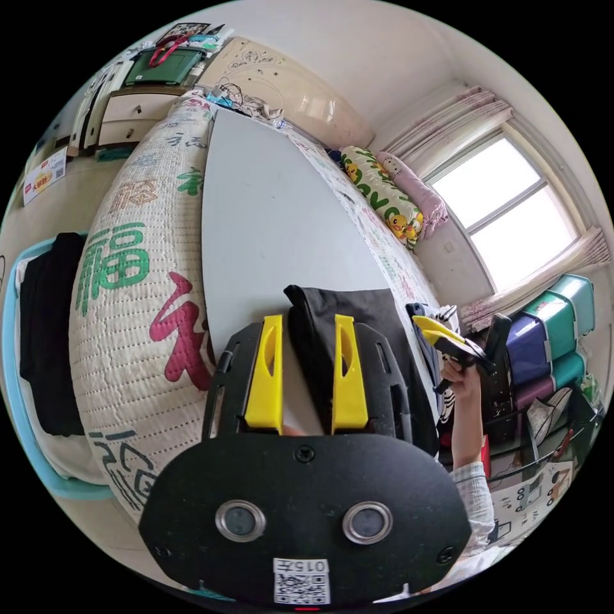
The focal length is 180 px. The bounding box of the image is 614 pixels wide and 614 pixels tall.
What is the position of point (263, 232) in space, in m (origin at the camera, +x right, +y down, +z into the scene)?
(-0.095, -0.166, 0.344)

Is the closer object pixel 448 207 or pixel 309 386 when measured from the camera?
pixel 309 386

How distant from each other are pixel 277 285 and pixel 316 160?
1.596 meters

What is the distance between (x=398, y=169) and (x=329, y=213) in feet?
6.535

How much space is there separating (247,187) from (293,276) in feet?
0.964

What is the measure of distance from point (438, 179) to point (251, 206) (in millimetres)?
3397

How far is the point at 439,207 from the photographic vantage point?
1504 millimetres

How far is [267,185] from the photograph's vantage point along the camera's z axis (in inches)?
17.82

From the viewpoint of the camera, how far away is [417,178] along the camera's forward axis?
1.614m

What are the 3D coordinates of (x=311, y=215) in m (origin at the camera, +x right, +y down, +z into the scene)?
(0.008, -0.310, 0.528)

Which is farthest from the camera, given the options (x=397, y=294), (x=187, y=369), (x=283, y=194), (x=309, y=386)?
(x=397, y=294)

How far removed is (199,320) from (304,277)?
221 mm

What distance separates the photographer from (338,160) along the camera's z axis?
1.837 metres

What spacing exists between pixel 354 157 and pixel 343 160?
146mm

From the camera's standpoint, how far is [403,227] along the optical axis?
1640 mm

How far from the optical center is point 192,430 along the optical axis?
0.150 meters

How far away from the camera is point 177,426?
141 mm

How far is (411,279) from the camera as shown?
1.189 meters

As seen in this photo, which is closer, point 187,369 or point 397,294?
point 187,369

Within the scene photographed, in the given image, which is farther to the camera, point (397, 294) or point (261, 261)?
point (397, 294)

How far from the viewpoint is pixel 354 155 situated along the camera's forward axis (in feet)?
5.557

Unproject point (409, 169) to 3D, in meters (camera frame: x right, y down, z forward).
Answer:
(1.278, -1.818, 1.633)

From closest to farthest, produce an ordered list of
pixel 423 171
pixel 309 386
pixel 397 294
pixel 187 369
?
1. pixel 187 369
2. pixel 309 386
3. pixel 397 294
4. pixel 423 171
